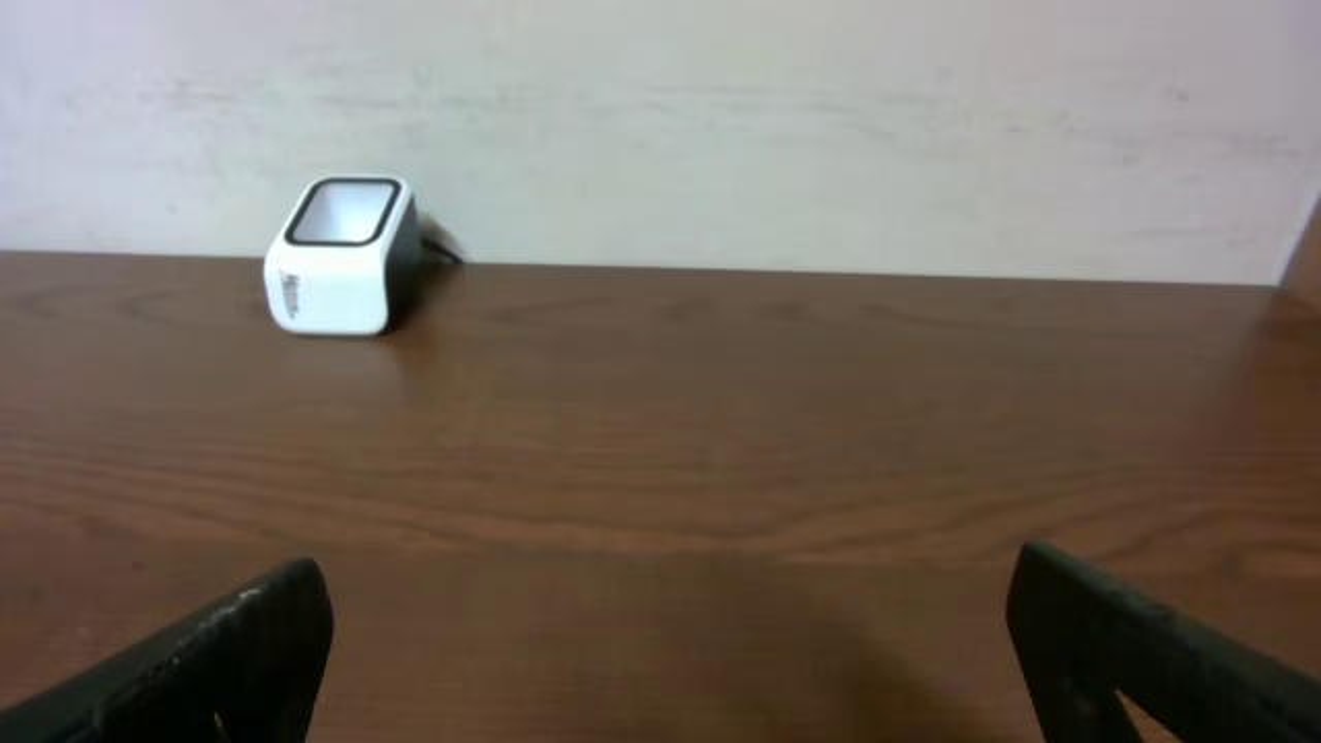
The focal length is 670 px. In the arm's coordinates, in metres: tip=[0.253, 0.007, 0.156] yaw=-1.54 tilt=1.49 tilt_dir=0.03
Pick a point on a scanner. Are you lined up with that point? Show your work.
Scanner: pixel (347, 261)
Where the gripper would land if lowered vertically: below the image
Offset right in the image ≈ -0.214 m
Offset up in the image ≈ 0.377 m
Image right, in the arm's axes = (cos(yaw), sin(yaw)) = (cos(-1.54), sin(-1.54)) = (0.031, -1.000)
Image up, in the arm's axes = (-sin(yaw), cos(yaw)) = (1.000, 0.031)
Move = offset right · image right + offset up · image up = -0.214 · (0.031, -1.000) + 0.377 · (1.000, 0.031) = (0.370, 0.226) m
Target = tip + move = (0.253, 0.007) + (0.370, 0.226) = (0.623, 0.233) m
Distance to move = √(0.370² + 0.226²) = 0.434 m
Lined up (within 0.02 m)? 0.434 ≥ 0.02, so no
